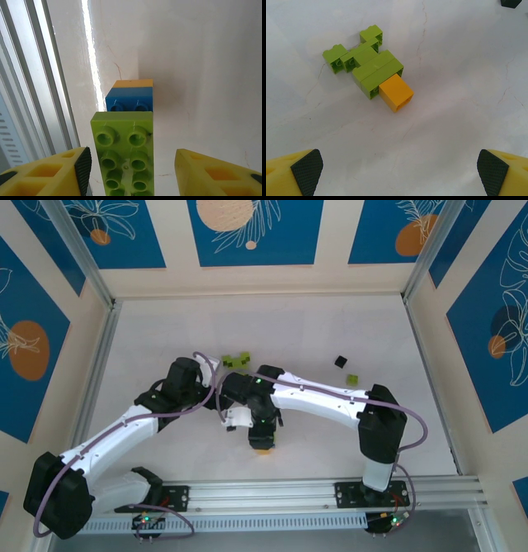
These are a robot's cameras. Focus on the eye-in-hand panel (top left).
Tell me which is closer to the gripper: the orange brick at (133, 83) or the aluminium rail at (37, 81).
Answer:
The orange brick.
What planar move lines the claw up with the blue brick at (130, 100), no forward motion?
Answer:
0.1 in left; 1.0 in up.
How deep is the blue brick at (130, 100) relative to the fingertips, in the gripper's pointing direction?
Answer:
0.9 in.
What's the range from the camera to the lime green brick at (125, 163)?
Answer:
3.5 in.
